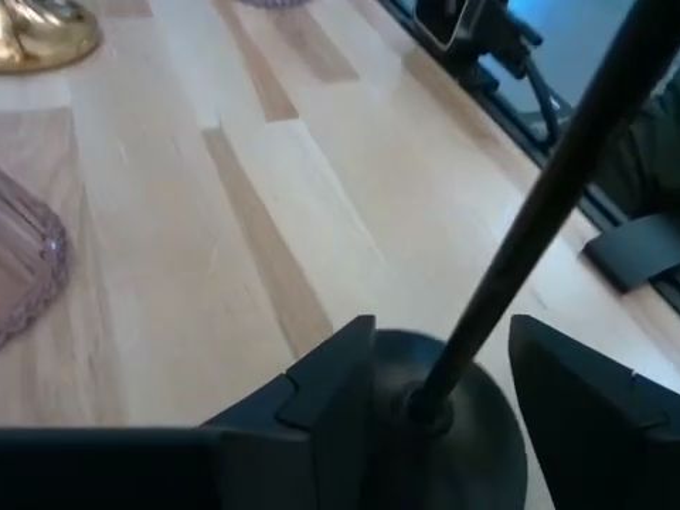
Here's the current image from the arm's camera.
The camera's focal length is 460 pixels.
With the gripper as reference, the shiny gold candlestick at 37,34 sits to the left.
The forward distance from the fingertips along the gripper's axis to the shiny gold candlestick at 37,34 is 4.9 inches.
Relative to where the jaws point in the wrist view, the shiny gold candlestick at 37,34 is 3.2 inches up.
